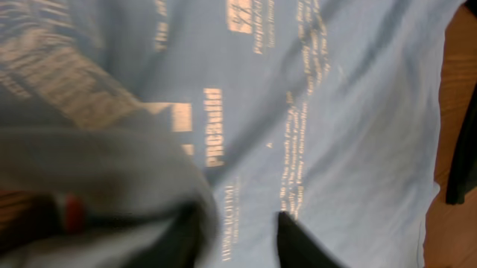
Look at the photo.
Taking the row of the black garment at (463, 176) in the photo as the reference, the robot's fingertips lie below it.
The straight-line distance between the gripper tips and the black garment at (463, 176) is 44.6 cm.
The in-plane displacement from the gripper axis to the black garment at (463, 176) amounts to 34.8 cm right and 15.0 cm down.
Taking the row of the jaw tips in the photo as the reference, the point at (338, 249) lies below it.
